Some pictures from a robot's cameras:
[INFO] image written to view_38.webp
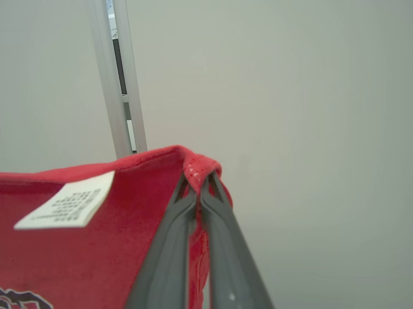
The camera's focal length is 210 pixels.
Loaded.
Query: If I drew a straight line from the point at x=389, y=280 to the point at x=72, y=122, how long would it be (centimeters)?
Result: 91.4 cm
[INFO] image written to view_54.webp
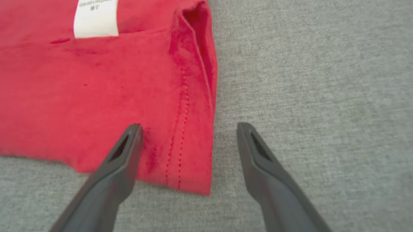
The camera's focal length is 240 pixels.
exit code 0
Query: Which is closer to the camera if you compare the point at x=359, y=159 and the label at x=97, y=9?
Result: the point at x=359, y=159
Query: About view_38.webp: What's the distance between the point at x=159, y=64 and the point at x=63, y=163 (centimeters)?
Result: 36.7 cm
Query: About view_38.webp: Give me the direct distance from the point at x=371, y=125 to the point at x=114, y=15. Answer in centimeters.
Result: 60.0 cm
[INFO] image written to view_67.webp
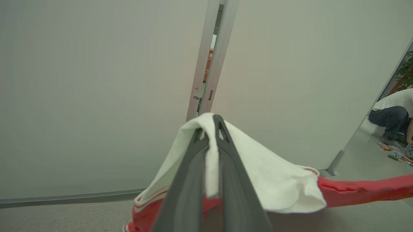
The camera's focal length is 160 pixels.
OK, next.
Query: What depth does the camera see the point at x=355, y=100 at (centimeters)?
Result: 72.4 cm
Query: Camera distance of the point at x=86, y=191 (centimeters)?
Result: 52.5 cm
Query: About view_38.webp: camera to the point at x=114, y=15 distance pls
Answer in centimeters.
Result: 44.0 cm
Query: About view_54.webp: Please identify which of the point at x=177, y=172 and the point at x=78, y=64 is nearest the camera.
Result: the point at x=177, y=172
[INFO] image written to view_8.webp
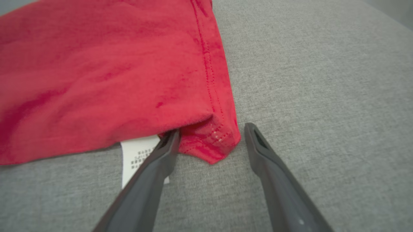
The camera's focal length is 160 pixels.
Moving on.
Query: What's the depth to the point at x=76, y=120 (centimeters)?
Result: 9.7 cm
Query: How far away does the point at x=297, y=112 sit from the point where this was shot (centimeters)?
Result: 10.6 cm
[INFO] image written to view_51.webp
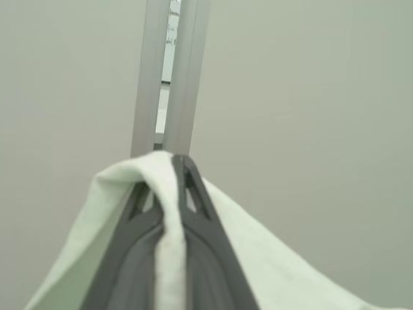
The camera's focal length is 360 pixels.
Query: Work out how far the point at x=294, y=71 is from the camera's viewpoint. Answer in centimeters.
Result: 55.2 cm
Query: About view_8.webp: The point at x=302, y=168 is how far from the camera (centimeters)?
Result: 8.8 cm
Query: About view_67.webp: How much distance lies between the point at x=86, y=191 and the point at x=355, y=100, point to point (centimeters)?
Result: 118.5 cm
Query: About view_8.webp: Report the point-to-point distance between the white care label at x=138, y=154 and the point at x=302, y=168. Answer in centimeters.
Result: 9.4 cm
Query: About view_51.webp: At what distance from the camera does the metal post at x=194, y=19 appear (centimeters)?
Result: 47.0 cm
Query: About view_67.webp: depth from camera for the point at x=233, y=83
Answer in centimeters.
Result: 51.0 cm
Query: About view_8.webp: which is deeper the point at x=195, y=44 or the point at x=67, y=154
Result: the point at x=195, y=44
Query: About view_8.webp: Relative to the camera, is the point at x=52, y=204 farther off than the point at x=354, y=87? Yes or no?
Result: no
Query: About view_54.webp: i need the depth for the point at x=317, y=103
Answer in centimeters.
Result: 11.4 cm
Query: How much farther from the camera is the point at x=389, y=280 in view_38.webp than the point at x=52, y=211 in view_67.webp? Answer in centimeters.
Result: 33.1 cm
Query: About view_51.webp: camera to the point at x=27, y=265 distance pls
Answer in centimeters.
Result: 42.8 cm
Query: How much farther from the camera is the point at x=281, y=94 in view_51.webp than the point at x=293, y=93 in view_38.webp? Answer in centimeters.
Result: 8.6 cm
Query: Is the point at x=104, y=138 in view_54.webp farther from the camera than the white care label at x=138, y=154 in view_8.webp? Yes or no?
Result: yes
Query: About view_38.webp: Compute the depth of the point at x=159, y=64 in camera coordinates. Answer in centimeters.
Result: 46.2 cm
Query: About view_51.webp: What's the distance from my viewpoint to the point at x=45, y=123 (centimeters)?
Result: 40.9 cm
